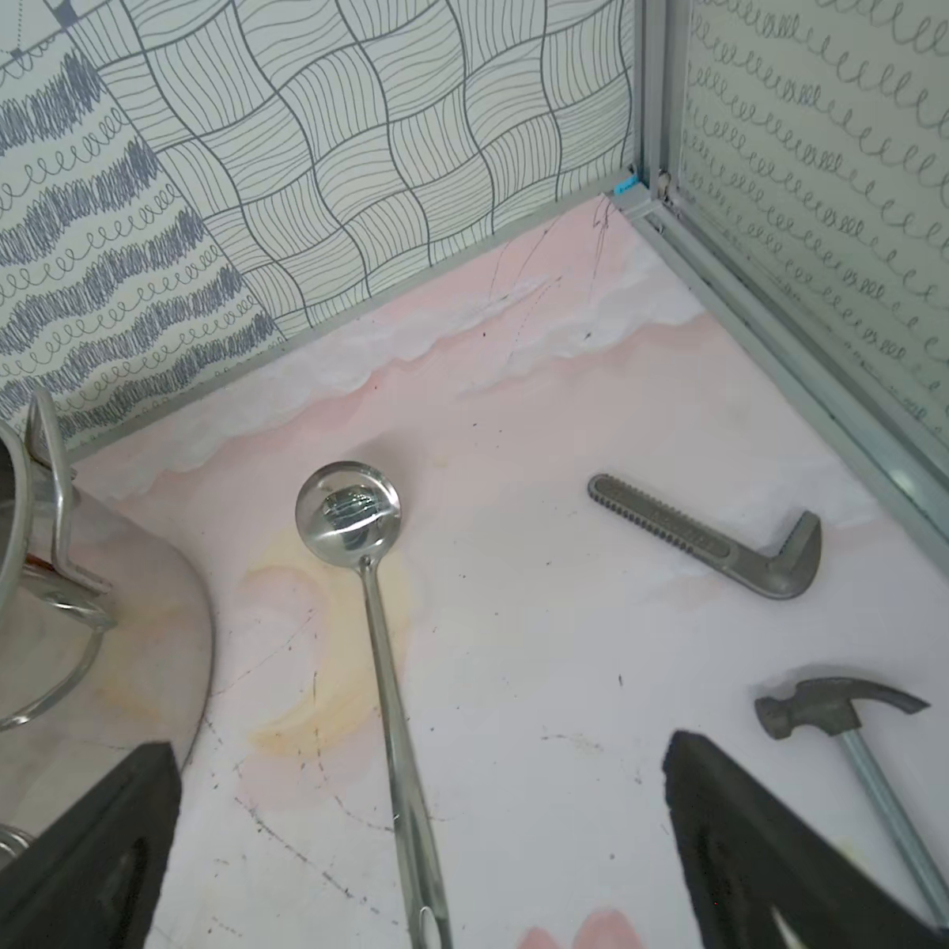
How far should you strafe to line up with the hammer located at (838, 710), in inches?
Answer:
Best guess: 7.7 in right.
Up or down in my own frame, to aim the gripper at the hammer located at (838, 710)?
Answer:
It's down in the gripper's frame.
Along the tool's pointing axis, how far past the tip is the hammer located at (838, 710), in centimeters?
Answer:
11.2 cm.
